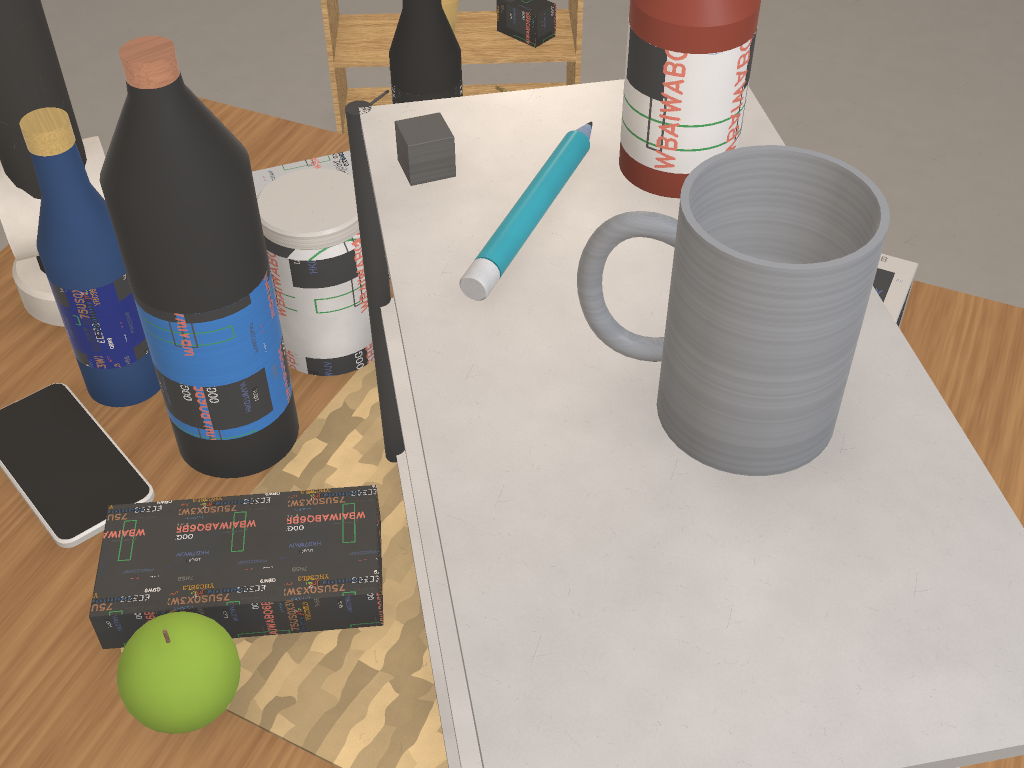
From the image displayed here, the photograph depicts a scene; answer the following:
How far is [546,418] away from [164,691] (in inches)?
12.33

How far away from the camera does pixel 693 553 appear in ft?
1.49

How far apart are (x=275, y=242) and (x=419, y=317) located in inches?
12.98

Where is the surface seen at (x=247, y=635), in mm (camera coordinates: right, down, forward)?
(-166, 158, 763)

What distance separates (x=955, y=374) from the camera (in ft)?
3.06

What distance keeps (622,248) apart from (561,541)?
0.18 metres

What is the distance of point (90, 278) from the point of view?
0.83 meters

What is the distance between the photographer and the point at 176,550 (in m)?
0.77

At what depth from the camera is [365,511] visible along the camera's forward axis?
2.591ft

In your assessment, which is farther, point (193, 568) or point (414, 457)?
point (193, 568)

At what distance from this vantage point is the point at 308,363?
3.005 feet

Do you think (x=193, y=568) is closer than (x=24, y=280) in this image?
Yes

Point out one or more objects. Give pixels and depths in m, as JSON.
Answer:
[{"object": "marker", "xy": [525, 215], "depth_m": 0.578}, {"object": "box", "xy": [243, 563], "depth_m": 0.761}]

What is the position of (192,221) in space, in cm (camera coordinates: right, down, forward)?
(-18.5, -9.4, 70.3)

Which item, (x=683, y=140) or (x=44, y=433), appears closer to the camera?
(x=683, y=140)

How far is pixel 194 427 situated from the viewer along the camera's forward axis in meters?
0.83

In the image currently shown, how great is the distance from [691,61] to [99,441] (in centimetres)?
53.2

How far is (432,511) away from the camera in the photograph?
64.7cm
